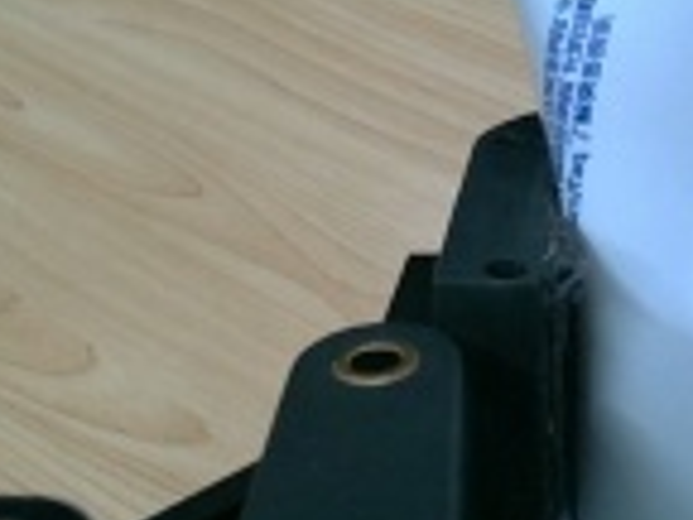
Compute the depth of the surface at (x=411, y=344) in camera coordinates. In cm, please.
about 8 cm

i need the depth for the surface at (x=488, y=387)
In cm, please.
about 8 cm

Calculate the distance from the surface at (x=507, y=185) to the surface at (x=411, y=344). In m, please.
about 0.02 m

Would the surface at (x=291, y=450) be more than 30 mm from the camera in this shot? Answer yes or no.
yes

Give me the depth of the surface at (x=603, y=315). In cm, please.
about 8 cm

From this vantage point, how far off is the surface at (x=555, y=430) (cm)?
about 8 cm

